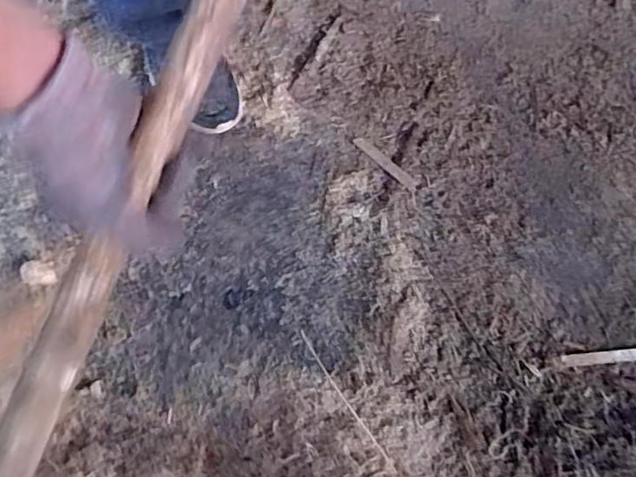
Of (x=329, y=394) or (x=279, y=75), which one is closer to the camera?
(x=329, y=394)

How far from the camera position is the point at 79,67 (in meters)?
0.333

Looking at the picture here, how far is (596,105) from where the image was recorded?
80.2cm

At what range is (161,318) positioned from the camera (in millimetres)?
768

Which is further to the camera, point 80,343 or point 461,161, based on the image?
point 461,161

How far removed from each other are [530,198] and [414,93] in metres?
0.215

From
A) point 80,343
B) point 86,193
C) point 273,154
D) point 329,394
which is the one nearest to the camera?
point 86,193

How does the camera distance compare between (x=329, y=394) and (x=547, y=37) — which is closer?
(x=329, y=394)

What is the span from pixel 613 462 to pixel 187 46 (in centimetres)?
67.3

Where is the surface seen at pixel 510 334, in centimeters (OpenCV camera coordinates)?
(24.4, 12.2, 74.9)

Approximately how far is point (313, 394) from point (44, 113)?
511 millimetres

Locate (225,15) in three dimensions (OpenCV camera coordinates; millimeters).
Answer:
(-62, -150, 388)

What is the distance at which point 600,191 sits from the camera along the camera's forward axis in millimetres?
781

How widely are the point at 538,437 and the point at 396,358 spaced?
19.3 centimetres

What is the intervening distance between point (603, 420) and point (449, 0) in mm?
601

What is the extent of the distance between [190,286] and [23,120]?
0.482 metres

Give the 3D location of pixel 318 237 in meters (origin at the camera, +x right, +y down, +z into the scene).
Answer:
(0.000, -0.001, 0.783)

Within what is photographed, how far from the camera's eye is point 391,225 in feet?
2.566

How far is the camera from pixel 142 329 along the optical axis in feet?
2.511

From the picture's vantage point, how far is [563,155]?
2.603ft

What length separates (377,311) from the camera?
0.758 metres

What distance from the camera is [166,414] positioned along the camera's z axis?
2.423 ft

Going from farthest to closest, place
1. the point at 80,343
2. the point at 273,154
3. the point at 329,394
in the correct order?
the point at 273,154
the point at 329,394
the point at 80,343
